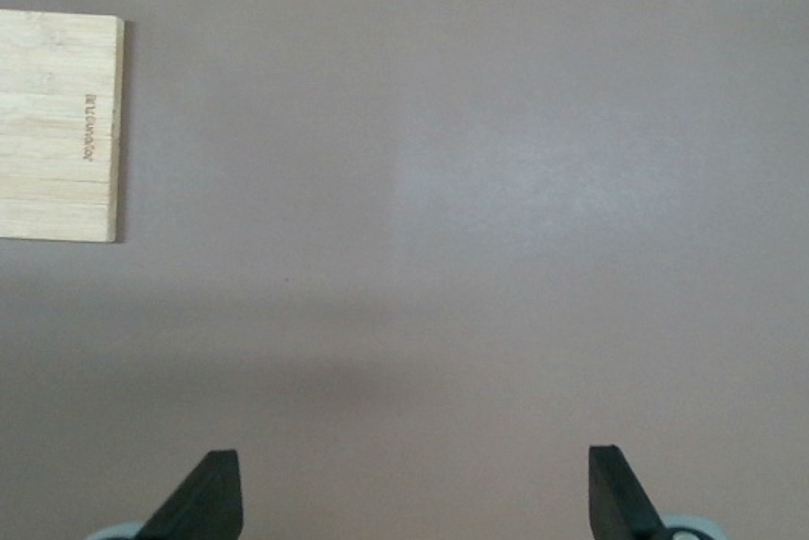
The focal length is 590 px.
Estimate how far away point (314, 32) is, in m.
0.63
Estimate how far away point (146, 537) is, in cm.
11.3
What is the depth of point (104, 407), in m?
0.64
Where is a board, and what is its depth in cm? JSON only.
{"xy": [43, 74], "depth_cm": 61.2}
